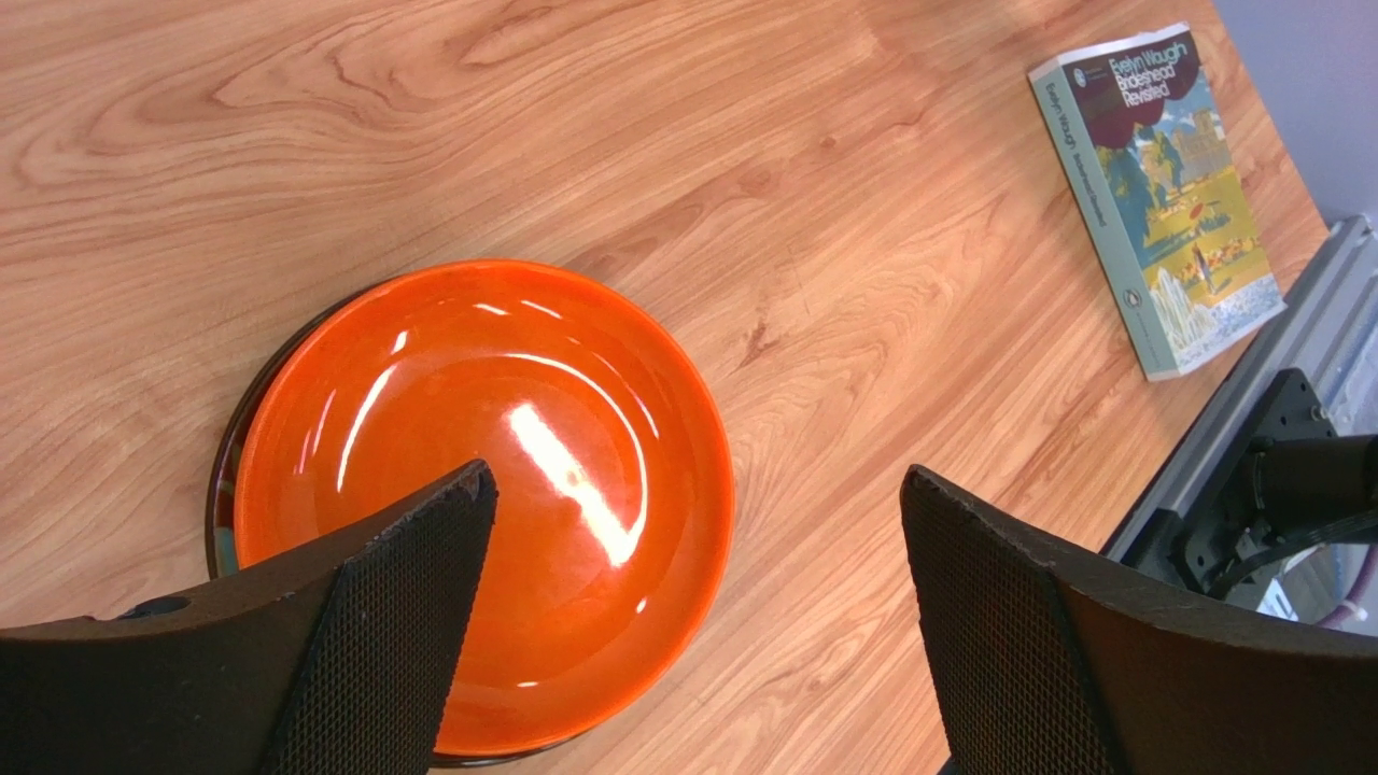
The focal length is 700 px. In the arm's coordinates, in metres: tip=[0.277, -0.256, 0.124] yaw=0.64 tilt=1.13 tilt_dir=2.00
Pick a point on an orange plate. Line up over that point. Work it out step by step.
Orange plate: pixel (490, 362)
Spot straight below the gripper: (573, 504)
Error right in the image ≈ -0.032 m
Error up in the image ≈ 0.046 m
Image right, in the arm's axes = (cos(yaw), sin(yaw)) = (cos(0.64), sin(0.64)) = (0.802, 0.597)
Image up, in the arm's axes = (-sin(yaw), cos(yaw)) = (-0.597, 0.802)
Move = error right * image right + error up * image up = -0.032 * (0.802, 0.597) + 0.046 * (-0.597, 0.802) = (-0.053, 0.018) m
New position = tip + move = (0.277, -0.256) + (-0.053, 0.018) = (0.224, -0.238) m
Distance to move = sqrt((-0.053)^2 + 0.018^2) = 0.056 m
Lined up before the move (within 0.02 m)? 0.056 >= 0.02, so no
